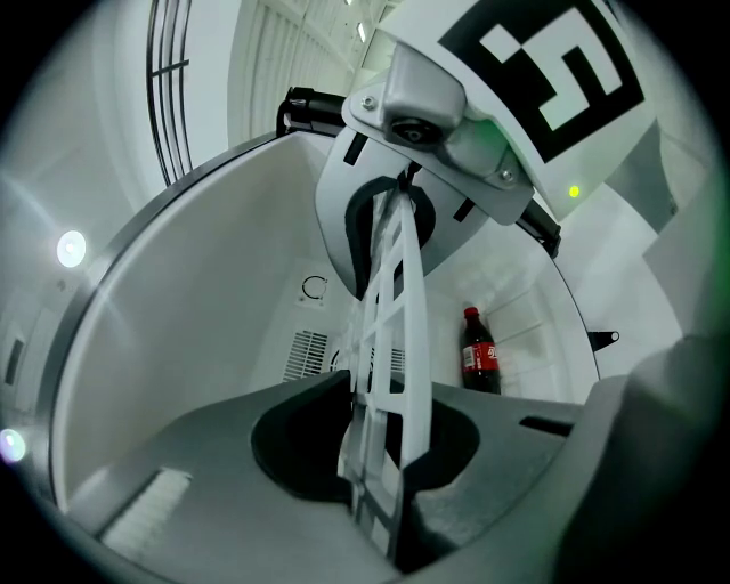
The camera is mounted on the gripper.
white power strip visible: no
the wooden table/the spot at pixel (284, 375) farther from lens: can't see any wooden table
the spot at pixel (395, 179) observed depth: 8 cm
d(the spot at pixel (342, 285), the cola bottle located at (480, 351)): 27 cm
